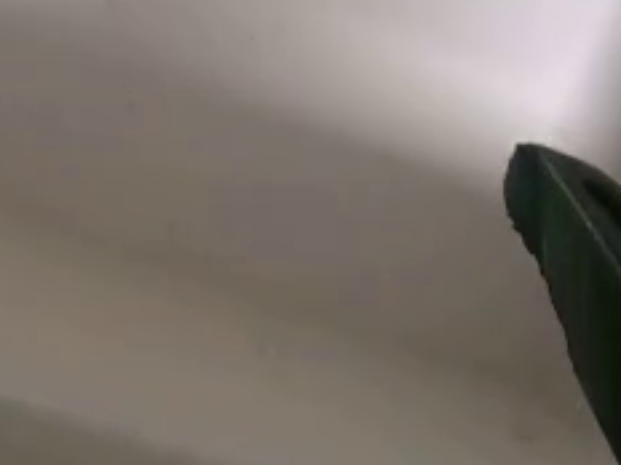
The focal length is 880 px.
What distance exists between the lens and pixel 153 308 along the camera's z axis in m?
0.278

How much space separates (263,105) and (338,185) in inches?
1.48

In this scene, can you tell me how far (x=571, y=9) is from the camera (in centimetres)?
31.0

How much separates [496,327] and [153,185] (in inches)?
5.12

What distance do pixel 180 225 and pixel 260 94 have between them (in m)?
0.051

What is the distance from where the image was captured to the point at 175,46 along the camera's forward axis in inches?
11.12

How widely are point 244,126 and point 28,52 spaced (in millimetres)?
76

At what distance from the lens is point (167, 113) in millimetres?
285

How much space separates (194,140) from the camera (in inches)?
11.37

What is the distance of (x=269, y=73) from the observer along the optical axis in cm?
29.1

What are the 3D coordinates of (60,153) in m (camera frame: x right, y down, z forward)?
(-0.083, -0.026, 0.279)

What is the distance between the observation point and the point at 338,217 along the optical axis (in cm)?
30.6

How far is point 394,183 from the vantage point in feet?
1.013

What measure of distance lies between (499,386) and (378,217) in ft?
0.246

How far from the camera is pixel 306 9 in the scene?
29.1cm

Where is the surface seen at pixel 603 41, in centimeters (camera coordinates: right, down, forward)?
(9.4, -6.4, 31.3)

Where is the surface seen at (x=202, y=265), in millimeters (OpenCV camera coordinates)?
(-38, 11, 298)

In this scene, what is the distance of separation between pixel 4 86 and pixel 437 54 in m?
0.145
